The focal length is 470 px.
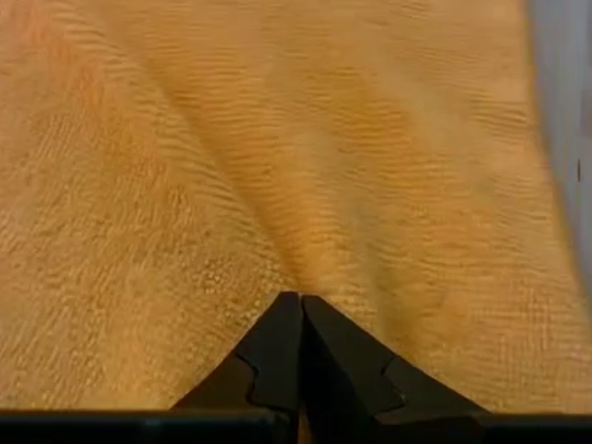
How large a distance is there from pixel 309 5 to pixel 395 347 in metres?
0.092

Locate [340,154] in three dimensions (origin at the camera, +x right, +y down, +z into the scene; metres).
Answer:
(0.010, -0.016, 0.113)

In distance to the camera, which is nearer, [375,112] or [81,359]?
[81,359]

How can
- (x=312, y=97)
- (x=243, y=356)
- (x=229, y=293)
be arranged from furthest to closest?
1. (x=312, y=97)
2. (x=229, y=293)
3. (x=243, y=356)

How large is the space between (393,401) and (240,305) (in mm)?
45

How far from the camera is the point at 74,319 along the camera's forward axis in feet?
0.302

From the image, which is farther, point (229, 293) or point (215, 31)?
point (215, 31)

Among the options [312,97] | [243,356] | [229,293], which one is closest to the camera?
[243,356]

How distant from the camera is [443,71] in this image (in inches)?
5.01

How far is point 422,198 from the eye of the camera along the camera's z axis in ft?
0.368

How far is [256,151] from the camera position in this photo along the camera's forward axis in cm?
11.0

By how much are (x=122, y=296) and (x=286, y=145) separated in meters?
0.050

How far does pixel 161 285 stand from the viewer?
9.7 cm

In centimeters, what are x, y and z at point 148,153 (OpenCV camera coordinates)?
(-3.4, -1.6, 10.6)

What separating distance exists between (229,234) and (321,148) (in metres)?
0.030

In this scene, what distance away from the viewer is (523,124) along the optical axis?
0.123m

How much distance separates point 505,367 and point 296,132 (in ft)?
0.227

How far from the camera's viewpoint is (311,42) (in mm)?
125

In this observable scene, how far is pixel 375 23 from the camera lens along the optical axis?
0.130 m

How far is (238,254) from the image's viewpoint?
10.1 cm

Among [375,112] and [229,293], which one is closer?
[229,293]

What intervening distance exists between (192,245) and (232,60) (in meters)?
0.049

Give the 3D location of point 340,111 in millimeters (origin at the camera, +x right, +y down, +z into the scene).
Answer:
(11, -27, 118)
